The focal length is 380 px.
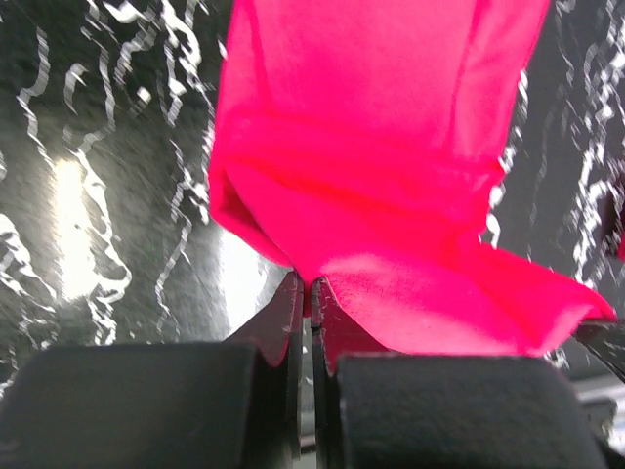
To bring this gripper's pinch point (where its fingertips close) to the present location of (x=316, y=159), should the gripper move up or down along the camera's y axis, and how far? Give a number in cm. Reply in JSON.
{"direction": "up", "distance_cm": 7.1}

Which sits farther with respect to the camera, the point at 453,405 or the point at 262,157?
the point at 262,157

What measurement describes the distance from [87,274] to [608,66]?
492mm

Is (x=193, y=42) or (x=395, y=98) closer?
(x=193, y=42)

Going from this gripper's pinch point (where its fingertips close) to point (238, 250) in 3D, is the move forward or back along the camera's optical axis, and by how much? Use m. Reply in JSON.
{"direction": "forward", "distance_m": 0.137}

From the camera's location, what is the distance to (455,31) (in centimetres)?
27.0

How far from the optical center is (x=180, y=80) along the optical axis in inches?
9.79

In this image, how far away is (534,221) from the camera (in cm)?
37.8

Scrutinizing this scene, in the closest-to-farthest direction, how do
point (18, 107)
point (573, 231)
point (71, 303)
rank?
point (18, 107) → point (71, 303) → point (573, 231)

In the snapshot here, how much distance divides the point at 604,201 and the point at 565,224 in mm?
57

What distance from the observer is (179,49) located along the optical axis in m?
0.24

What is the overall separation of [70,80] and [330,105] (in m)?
0.16

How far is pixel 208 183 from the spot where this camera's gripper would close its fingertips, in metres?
0.15

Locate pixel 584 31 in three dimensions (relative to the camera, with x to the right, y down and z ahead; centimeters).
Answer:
(25.0, -19.0, 34.8)

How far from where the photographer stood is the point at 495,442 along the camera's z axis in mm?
29

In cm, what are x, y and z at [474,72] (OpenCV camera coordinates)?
(12.1, -12.5, 28.5)

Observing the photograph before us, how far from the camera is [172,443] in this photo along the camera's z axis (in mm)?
35

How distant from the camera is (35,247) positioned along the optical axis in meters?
0.24

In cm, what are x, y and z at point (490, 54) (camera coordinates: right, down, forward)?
(13.5, -14.0, 28.7)

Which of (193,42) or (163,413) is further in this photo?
(193,42)

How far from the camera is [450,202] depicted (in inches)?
11.88

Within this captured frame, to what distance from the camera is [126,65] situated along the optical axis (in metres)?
0.24

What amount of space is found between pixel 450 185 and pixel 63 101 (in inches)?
10.77

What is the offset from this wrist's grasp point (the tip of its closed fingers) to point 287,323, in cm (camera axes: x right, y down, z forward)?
(-0.5, 0.2, -5.5)

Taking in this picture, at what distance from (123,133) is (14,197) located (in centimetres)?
7.6

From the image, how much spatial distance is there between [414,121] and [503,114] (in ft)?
0.30

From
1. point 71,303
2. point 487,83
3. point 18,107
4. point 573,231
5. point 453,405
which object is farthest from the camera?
point 573,231
